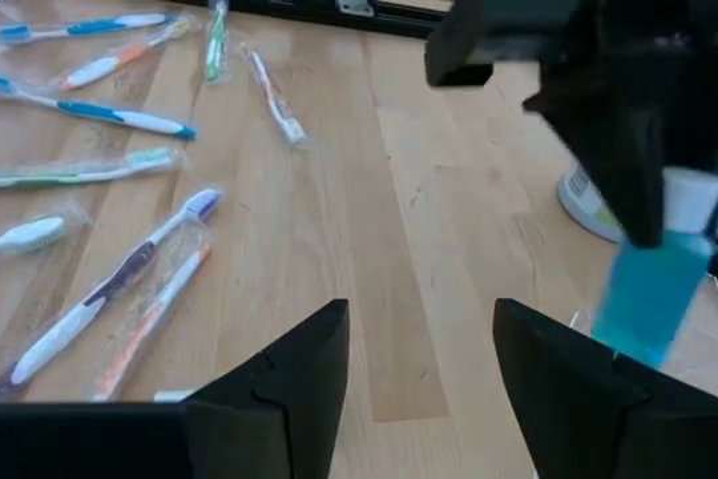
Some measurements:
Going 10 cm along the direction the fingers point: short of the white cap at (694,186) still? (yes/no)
No.
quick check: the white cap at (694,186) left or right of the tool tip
Right.
